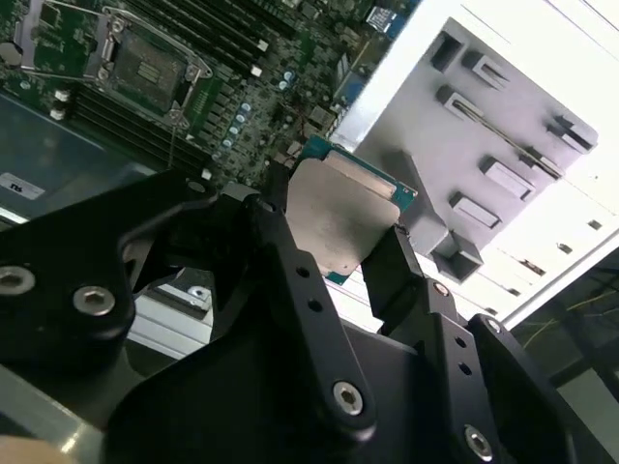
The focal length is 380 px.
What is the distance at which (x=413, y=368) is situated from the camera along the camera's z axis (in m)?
0.086

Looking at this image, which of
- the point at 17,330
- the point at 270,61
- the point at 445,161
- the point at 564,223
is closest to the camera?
the point at 17,330

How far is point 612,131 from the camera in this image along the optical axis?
0.377 m

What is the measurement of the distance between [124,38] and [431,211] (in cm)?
30.1

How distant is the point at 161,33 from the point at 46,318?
1.130 feet

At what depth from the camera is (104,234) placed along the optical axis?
7.5 centimetres

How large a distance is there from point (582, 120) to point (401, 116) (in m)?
0.172

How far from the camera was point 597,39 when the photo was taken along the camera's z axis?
33.3 centimetres

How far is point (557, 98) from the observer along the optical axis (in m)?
0.358

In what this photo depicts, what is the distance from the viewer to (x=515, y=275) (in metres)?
0.475

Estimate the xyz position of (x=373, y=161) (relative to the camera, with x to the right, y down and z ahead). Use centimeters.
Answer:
(6.9, -7.1, 39.9)

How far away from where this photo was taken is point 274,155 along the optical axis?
0.386 meters

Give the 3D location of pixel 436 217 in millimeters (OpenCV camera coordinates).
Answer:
(95, -10, 283)

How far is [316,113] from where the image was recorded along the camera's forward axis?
347mm

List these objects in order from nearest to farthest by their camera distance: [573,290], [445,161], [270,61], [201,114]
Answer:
[270,61], [201,114], [445,161], [573,290]

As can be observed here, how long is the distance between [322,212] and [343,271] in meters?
0.029

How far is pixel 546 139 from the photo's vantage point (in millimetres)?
376

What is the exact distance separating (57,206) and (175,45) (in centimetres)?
16.9

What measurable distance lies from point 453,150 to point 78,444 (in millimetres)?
396

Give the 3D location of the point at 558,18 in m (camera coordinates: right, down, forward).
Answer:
(0.216, -0.182, 0.326)

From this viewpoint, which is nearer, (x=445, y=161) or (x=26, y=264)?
(x=26, y=264)

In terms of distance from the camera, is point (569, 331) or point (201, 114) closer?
point (201, 114)

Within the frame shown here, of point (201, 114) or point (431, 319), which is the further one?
point (201, 114)
